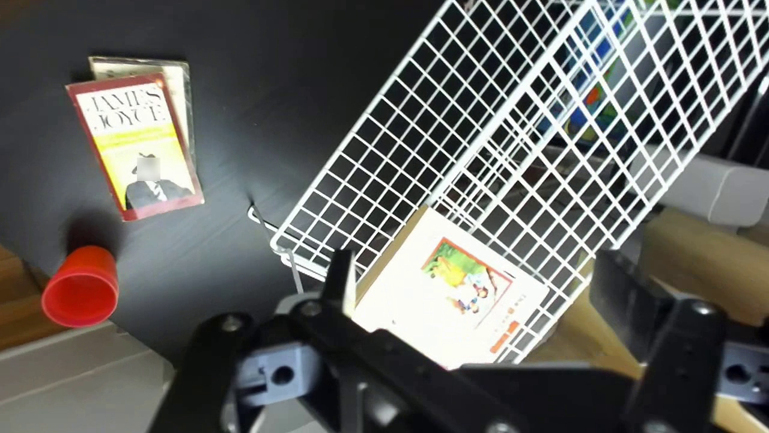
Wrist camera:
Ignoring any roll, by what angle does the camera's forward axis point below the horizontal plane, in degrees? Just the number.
55
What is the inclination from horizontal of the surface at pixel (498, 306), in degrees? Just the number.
4
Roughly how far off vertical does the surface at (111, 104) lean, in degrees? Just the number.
88
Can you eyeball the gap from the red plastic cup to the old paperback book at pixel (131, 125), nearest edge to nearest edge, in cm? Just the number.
5.1
